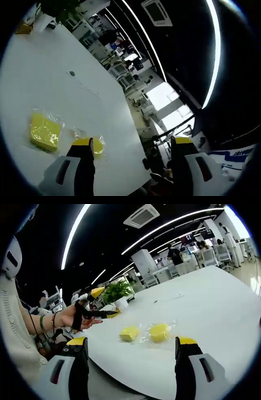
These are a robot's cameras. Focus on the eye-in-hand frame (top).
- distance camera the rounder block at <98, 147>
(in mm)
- 252mm or so.
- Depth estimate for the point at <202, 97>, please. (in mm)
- Roughly 2789mm from the viewpoint.
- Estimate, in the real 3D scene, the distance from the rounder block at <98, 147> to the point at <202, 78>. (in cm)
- Just about 340.6cm.
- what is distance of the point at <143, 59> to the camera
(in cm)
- Looks like 671.3cm.
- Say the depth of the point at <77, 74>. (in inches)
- That's 16.9in.
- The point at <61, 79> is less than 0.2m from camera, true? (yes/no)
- No
